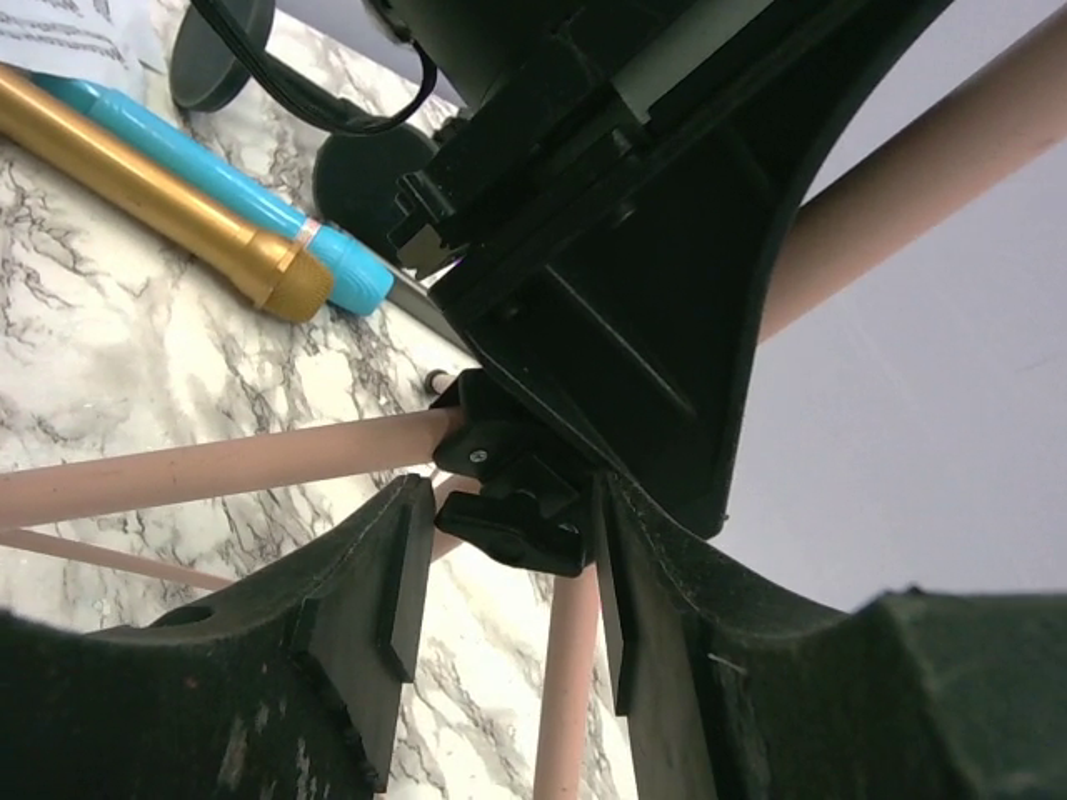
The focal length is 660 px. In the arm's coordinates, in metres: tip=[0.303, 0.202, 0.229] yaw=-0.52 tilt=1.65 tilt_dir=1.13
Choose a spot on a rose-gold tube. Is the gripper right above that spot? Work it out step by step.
Rose-gold tube: at (1006, 115)
Going straight down, the gripper lands at: (495, 502)
Offset right in the image ≈ 0.010 m
Offset up in the image ≈ 0.019 m
Image right, in the arm's axes = (cos(yaw), sin(yaw)) = (cos(-0.52), sin(-0.52)) = (0.868, -0.497)
Image up, in the arm's axes = (-sin(yaw), cos(yaw)) = (0.497, 0.868)
Move = offset right × image right + offset up × image up = 0.010 × (0.868, -0.497) + 0.019 × (0.497, 0.868) = (0.018, 0.012) m
Goal = tip + move = (0.303, 0.202) + (0.018, 0.012) = (0.321, 0.214) m
Distance to move = √(0.018² + 0.012²) = 0.022 m
Lined up (within 0.02 m)? 0.022 ≥ 0.02, so no
